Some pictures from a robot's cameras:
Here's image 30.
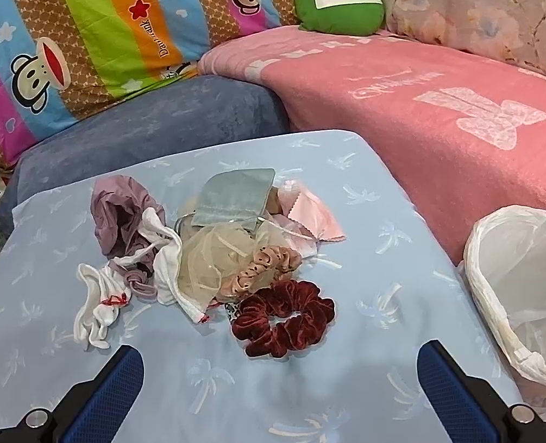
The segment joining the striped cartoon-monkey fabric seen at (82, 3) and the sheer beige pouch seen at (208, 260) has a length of 91.7 cm.
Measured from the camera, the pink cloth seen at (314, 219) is 35.4 cm away.
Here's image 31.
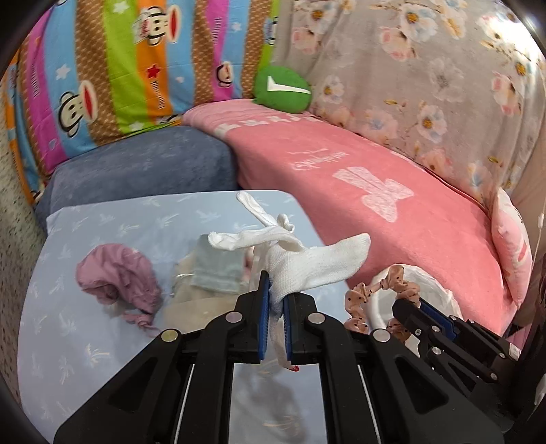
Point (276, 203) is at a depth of 50.0 cm.
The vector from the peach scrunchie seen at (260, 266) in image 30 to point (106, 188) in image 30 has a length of 17.5 cm.
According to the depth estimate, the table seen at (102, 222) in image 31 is 35.2 cm from the camera.
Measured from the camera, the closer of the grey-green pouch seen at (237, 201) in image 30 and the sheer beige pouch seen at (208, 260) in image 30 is the sheer beige pouch.
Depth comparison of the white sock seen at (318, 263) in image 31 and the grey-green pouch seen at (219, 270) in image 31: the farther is the grey-green pouch.
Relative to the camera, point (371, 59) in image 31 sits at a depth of 71.5 cm.
